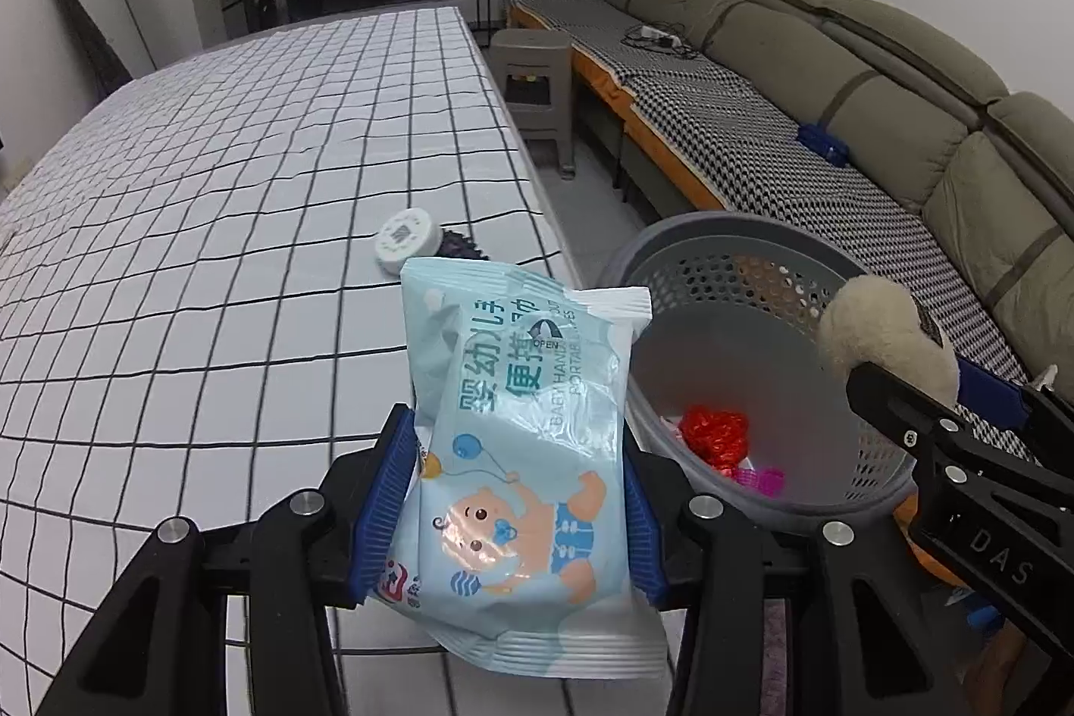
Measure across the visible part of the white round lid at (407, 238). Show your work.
Physical span ≈ 3.9 cm
Edge pixels: (377, 257), (435, 222)
Apparent span = √((435 − 377)² + (257 − 222)²) = 68 px
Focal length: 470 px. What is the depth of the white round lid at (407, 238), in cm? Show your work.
Distance from the camera = focal length × physical span / apparent span = 470 × 3.9 / 68 = 27.0 cm
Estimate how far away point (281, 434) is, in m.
0.19
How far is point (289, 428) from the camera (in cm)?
19.1
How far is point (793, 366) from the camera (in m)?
0.38
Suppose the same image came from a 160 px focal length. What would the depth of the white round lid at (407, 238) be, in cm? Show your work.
Distance from the camera = focal length × physical span / apparent span = 160 × 3.9 / 68 = 9.2 cm
